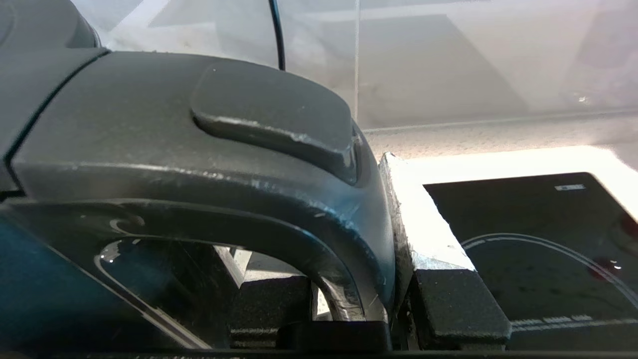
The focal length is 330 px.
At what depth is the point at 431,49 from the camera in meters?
0.371

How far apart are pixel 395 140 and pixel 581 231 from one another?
243 mm

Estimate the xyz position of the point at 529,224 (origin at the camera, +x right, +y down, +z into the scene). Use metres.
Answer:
(0.247, 0.049, 0.381)

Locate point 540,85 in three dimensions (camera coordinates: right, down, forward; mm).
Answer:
(286, -128, 419)

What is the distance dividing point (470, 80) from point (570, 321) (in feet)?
0.931

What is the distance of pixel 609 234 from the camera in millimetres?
365

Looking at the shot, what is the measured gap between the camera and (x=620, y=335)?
29.8 centimetres

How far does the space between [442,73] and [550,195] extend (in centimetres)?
20.6

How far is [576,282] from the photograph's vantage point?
33.2 centimetres

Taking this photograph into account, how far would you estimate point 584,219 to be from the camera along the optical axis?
37.9 cm

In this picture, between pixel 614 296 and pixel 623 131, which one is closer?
pixel 614 296

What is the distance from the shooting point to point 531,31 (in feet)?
1.209

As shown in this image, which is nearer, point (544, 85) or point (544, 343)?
point (544, 343)

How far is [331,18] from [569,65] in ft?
1.018

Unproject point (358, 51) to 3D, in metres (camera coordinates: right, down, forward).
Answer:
(0.042, -0.148, 0.362)

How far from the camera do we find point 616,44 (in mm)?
391

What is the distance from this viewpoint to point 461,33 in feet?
1.186

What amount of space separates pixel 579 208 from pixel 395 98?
26.1 cm

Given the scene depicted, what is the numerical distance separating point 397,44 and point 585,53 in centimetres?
24.3

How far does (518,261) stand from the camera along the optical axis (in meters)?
0.352
